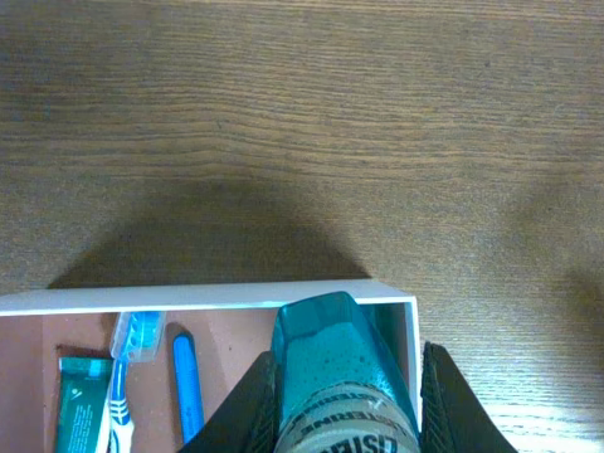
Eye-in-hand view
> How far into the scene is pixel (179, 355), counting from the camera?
roughly 9 inches
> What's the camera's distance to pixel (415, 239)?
roughly 10 inches
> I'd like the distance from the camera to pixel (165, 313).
roughly 9 inches
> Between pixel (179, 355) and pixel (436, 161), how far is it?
roughly 7 inches
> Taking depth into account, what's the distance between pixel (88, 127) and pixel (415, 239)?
roughly 8 inches
